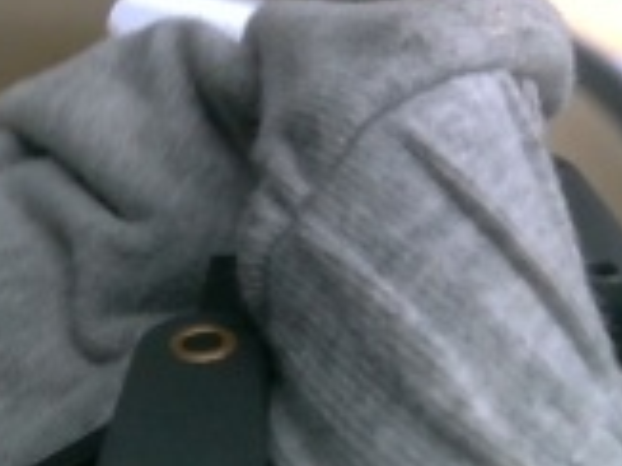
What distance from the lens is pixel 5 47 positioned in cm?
18.1

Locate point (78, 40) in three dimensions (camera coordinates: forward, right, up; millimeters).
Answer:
(186, -53, 44)

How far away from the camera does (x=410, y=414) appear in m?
0.067

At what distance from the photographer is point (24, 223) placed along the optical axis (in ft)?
0.377

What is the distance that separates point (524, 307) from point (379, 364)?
13mm

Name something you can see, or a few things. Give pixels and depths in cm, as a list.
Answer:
- cloth (414, 181): 7.5 cm

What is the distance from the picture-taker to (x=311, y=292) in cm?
7.4

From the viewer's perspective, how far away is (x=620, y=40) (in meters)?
0.451

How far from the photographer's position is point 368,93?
0.262 ft

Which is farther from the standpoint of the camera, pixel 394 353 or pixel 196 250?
pixel 196 250

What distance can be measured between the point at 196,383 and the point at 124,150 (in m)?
0.051

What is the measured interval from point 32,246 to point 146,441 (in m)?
0.053

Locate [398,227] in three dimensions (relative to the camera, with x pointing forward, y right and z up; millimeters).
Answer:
(73, 8, 1)

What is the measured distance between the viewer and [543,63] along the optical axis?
9.0 centimetres

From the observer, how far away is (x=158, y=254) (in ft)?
0.358

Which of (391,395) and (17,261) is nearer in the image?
(391,395)
